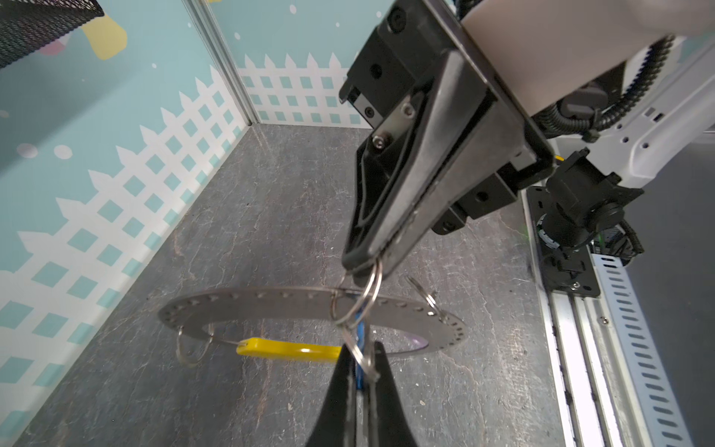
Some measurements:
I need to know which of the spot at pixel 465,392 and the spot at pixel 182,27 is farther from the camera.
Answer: spot at pixel 182,27
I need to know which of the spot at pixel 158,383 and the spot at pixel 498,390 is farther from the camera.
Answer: spot at pixel 158,383
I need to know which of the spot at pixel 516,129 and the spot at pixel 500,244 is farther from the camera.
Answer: spot at pixel 500,244
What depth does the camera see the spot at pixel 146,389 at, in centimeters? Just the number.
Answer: 36.7
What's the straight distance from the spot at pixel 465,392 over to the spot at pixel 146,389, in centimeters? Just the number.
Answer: 45.4
